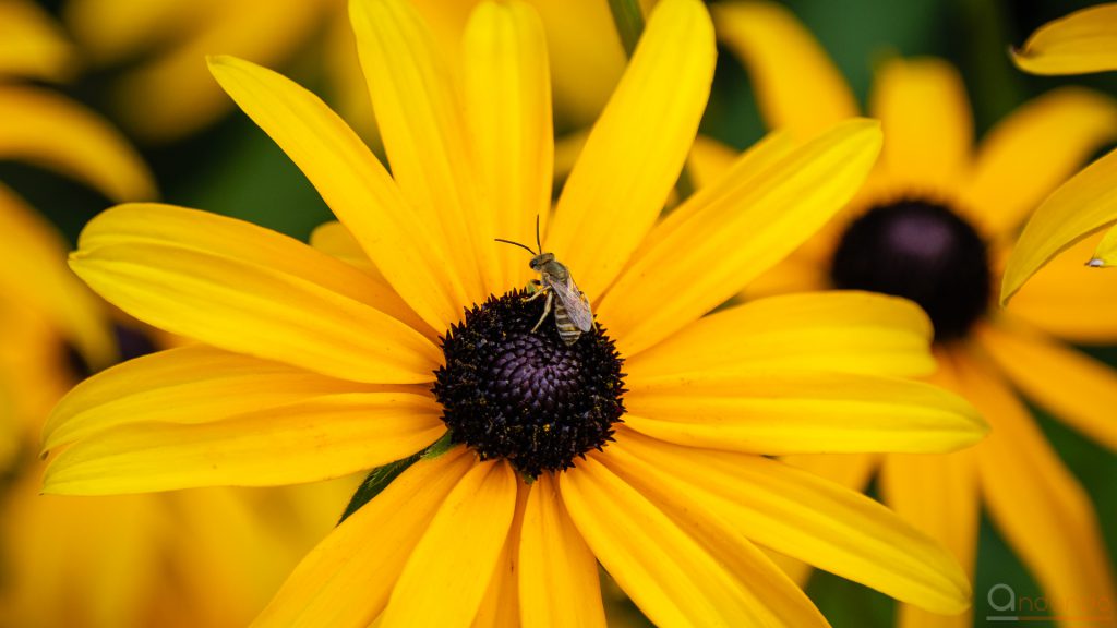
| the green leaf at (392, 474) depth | 0.168 m. |
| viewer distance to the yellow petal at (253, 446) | 0.160 m. |
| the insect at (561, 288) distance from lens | 0.170 m. |
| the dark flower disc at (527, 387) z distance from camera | 0.171 m. |
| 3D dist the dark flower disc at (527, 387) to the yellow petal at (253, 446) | 0.025 m. |
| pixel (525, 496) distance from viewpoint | 0.172 m. |
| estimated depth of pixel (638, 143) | 0.178 m. |
